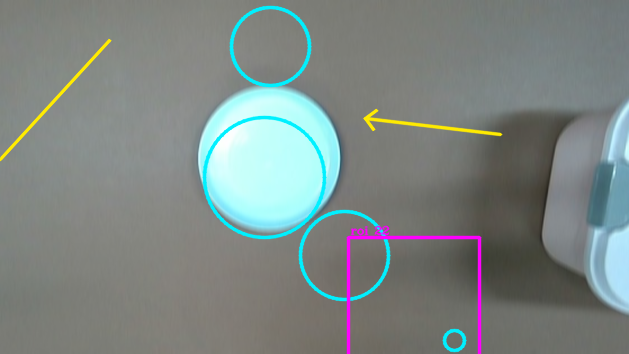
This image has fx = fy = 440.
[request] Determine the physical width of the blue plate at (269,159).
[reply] The blue plate at (269,159) measures 7.3 inches across.
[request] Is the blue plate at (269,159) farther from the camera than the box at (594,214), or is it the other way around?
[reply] Between the blue plate at (269,159) and the box at (594,214), the object deeper in the scene is the blue plate.
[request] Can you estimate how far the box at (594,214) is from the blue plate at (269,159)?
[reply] In the real scene, the blue plate at (269,159) and the box at (594,214) are separated by 14.4 inches, point to point.
